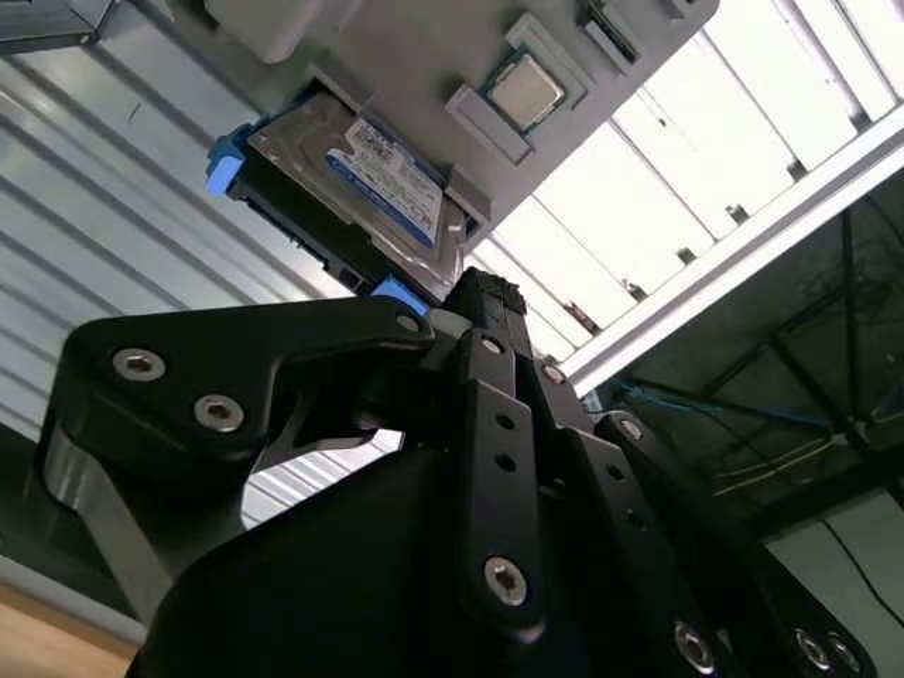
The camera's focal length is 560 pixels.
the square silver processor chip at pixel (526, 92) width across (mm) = 33
